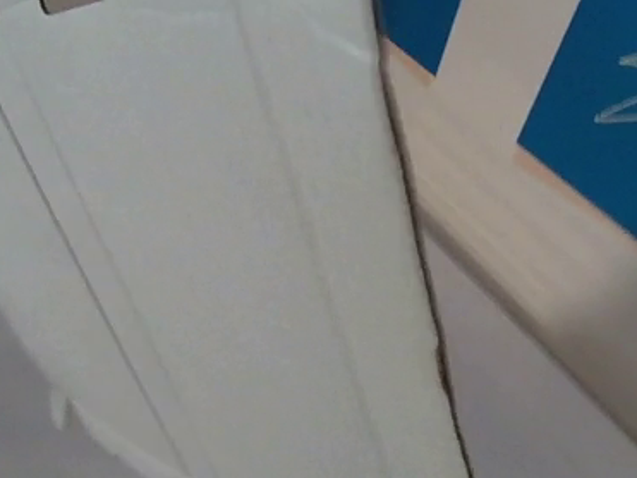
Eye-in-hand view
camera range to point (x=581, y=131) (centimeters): 58
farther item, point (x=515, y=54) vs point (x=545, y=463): point (x=515, y=54)
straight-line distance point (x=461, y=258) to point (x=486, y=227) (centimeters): 4
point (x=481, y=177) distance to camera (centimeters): 68
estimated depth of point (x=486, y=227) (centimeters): 69
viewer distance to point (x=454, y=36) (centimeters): 68
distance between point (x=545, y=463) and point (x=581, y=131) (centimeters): 27
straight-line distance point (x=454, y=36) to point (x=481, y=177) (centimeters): 14
